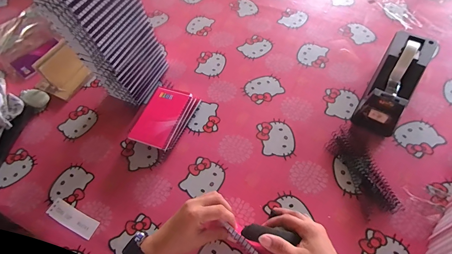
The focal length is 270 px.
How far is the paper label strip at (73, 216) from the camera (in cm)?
48.7
